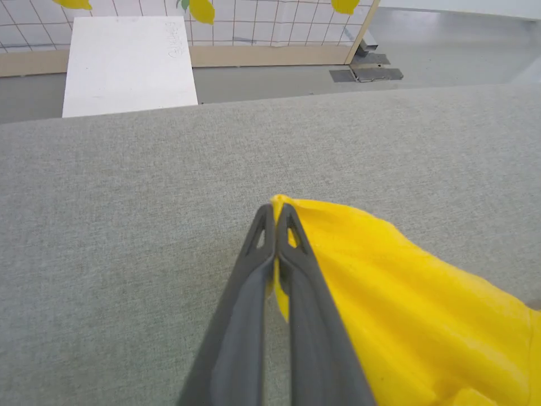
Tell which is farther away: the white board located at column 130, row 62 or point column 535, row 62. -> Point column 535, row 62.
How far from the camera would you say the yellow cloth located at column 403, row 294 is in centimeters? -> 16.7 centimetres.
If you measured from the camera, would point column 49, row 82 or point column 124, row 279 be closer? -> Point column 124, row 279.
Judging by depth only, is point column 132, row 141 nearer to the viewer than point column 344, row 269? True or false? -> False.
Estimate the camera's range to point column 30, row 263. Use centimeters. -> 14.2 centimetres.
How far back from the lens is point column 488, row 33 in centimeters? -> 104.3 centimetres.
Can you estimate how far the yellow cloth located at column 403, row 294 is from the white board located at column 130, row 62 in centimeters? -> 56.1 centimetres.
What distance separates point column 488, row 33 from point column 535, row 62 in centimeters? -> 22.1 centimetres.
